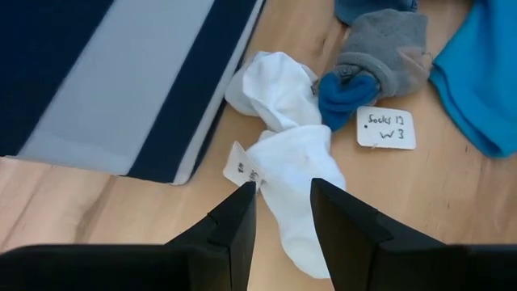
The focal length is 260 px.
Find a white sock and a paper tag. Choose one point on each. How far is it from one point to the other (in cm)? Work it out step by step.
White sock: pixel (292, 175), depth ≈ 19.9 cm
Paper tag: pixel (386, 128), depth ≈ 22.9 cm
Offset across the image ≈ 9.4 cm
Depth offset = 22.9 − 19.9 = 3.0 cm
Straight-line distance = √(offset across the image² + depth offset²) = √(9.4² + 3.0²) = 9.9 cm
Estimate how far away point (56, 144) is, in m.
0.11
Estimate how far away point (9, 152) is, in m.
0.10
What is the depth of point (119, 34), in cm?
12.7
